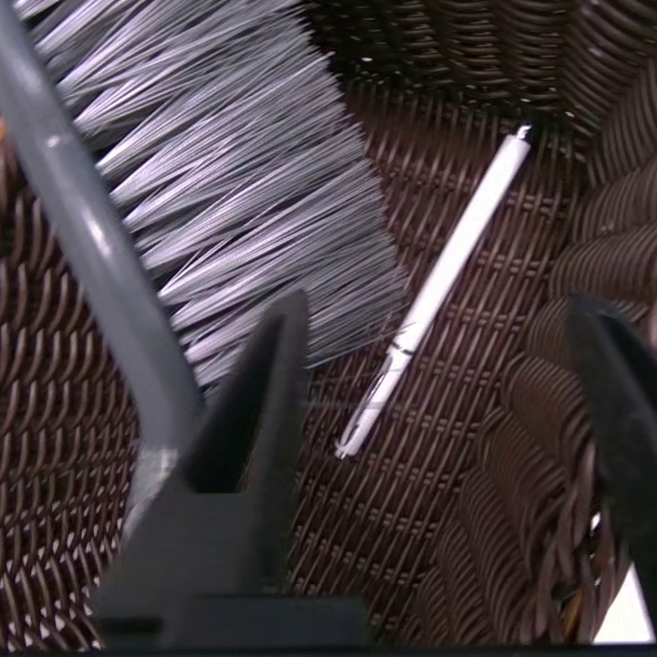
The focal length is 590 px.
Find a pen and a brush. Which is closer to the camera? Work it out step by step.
Pen: pixel (439, 291), depth ≈ 21.8 cm
Brush: pixel (223, 172), depth ≈ 12.9 cm
Comparison: 12.9 < 21.8
Answer: brush
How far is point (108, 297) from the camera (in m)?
0.123
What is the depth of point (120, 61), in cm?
12.2
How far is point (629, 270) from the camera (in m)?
0.134
